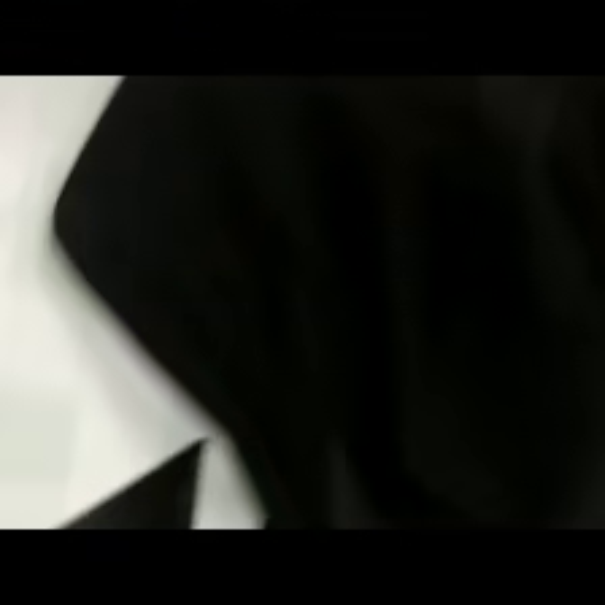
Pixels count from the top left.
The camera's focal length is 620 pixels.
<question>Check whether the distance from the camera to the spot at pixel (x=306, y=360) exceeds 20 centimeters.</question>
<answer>yes</answer>
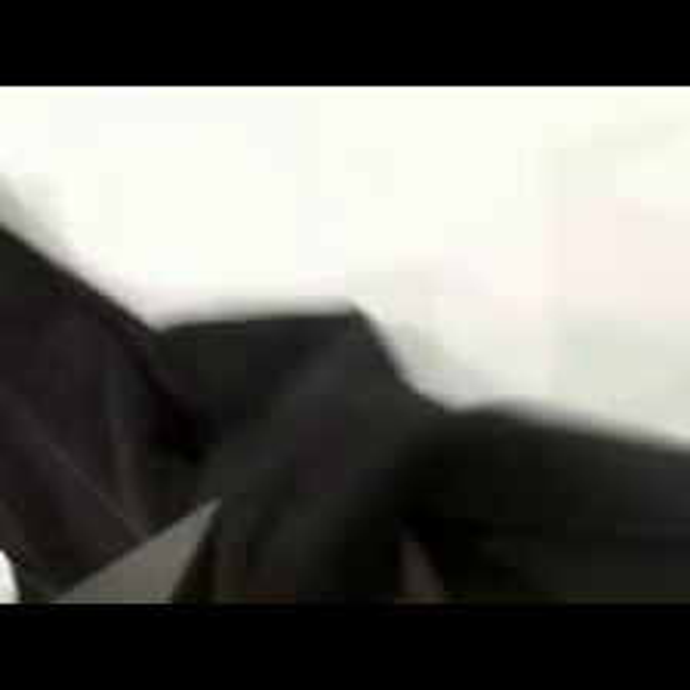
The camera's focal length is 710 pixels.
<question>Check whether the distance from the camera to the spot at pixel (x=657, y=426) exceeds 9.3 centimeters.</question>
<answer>yes</answer>
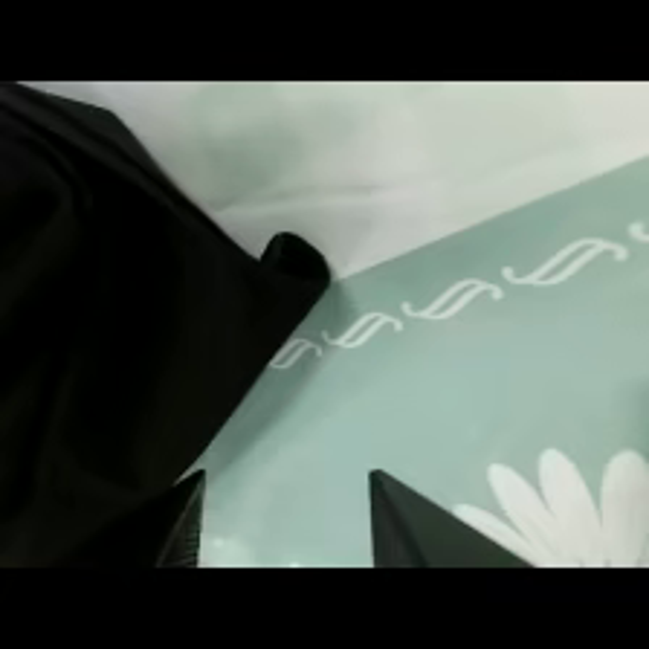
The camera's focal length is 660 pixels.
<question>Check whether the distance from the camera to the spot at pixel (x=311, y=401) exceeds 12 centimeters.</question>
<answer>yes</answer>
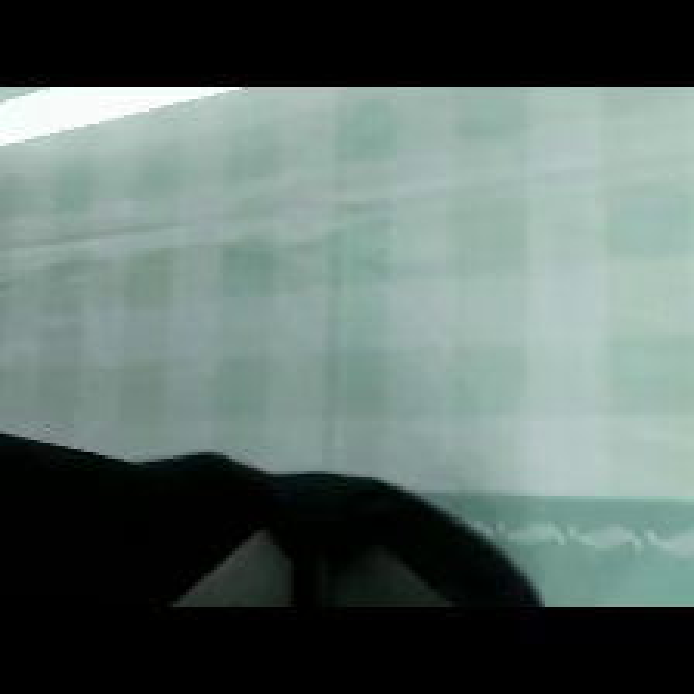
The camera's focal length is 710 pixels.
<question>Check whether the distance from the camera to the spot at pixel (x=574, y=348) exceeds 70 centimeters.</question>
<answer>no</answer>
